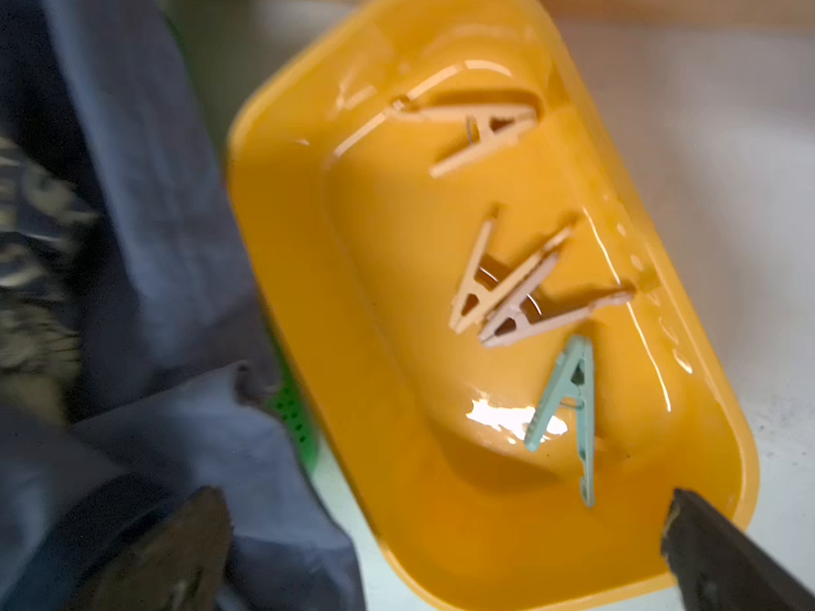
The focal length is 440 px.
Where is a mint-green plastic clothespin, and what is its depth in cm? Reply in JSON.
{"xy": [572, 383], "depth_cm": 22.7}
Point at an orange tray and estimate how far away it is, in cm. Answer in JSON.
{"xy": [359, 231], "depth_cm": 25.4}
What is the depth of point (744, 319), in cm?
20.9
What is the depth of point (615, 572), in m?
0.19
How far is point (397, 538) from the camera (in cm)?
20.7
